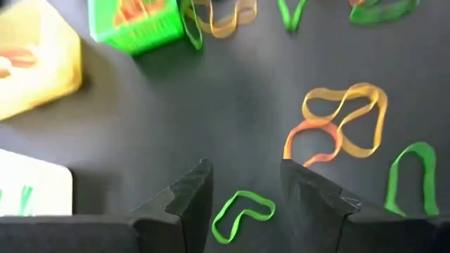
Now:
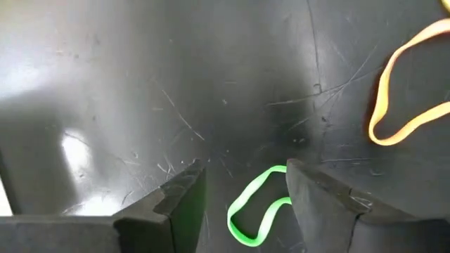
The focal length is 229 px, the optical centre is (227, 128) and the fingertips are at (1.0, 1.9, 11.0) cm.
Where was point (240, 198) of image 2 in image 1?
[221, 212]
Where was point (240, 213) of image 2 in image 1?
[220, 222]
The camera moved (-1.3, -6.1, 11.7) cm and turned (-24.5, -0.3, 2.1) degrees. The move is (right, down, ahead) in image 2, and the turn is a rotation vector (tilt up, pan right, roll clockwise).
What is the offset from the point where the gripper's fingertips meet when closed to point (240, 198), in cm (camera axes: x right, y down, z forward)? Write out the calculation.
Match in image 1: (221, 212)
Lens distortion: small
Without the rotation = (221, 212) rotated by (24.5, 0.3, -2.1) degrees = (224, 111)
Shift in y = 111 - 198 = -87 px
Pixels from centre = 111 - 128 = -17 px
Depth = (focal length * move down - pixels from centre * move ahead) / shift = (229 * (-6.1) - (-17) * 11.7) / (-87) = (-1396.9 - (-198.9)) / (-87) = -1198 / (-87) = 13.8 cm
Right of the camera = (x - centre x) * depth / focal length = (240 - 227) * 13.8 / 229 = 0.8 cm
Down from the camera = (y - centre y) * depth / focal length = (198 - 128) * 13.8 / 229 = 4.2 cm
Offset = (right, down, depth) - fingertips = (0.8, 4.2, 13.8) - (1.0, 1.9, 11.0) = (-0.2, 2.3, 2.8) cm
If I closed now, would that point be between the fingertips? no
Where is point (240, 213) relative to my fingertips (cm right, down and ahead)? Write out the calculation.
Match in image 1: (220, 222)
Lens distortion: small
Without the rotation = (220, 222) rotated by (24.5, 0.3, -2.1) degrees = (223, 119)
Shift in y = 119 - 213 = -94 px
Pixels from centre = 119 - 128 = -9 px
Depth = (focal length * move down - pixels from centre * move ahead) / shift = (229 * (-6.1) - (-9) * 11.7) / (-94) = (-1396.9 - (-105.3)) / (-94) = -1291.6 / (-94) = 13.7 cm
Right of the camera = (x - centre x) * depth / focal length = (240 - 227) * 13.7 / 229 = 0.8 cm
Down from the camera = (y - centre y) * depth / focal length = (213 - 128) * 13.7 / 229 = 5.1 cm
Offset = (right, down, depth) - fingertips = (0.8, 5.1, 13.7) - (1.0, 1.9, 11.0) = (-0.2, 3.2, 2.7) cm
If I closed now, would that point be between the fingertips? no
